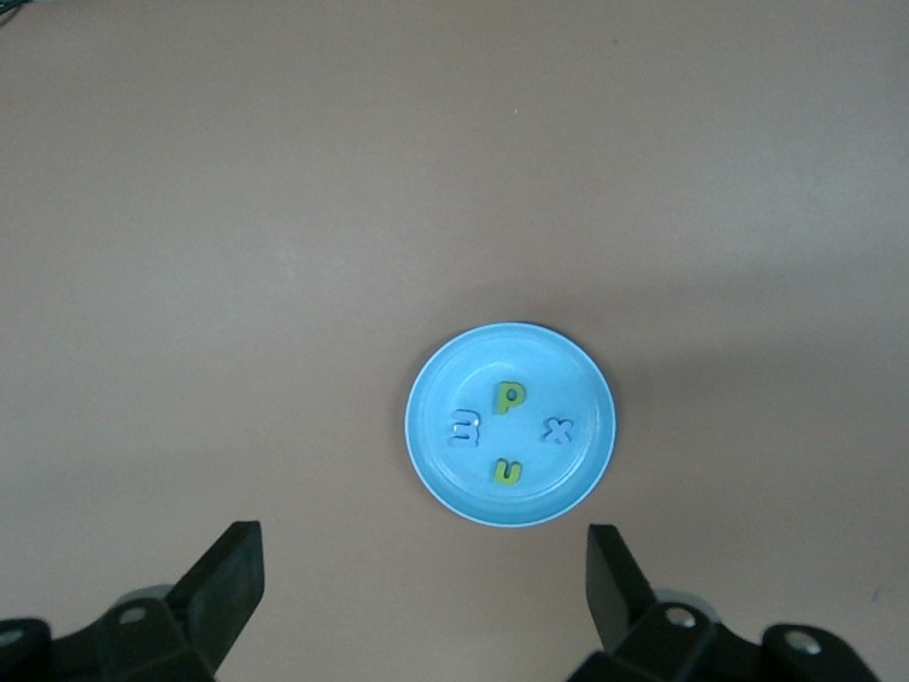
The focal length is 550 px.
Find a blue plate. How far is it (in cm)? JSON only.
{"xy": [509, 422], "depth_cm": 54.6}
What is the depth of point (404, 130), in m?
0.524
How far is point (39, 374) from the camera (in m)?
0.566
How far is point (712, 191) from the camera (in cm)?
51.9
